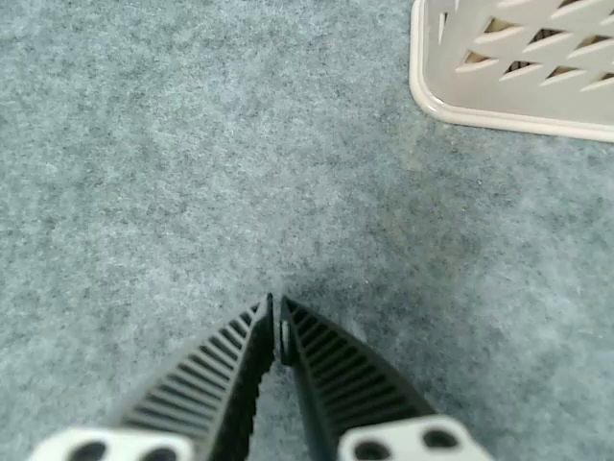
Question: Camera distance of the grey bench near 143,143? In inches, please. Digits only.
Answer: 6.3

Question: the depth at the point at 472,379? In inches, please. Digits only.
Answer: 5.9

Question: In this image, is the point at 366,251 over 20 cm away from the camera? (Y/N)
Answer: N.

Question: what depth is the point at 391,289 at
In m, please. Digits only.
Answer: 0.156

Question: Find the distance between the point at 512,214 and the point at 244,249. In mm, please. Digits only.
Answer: 100

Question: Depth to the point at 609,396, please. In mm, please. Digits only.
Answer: 153

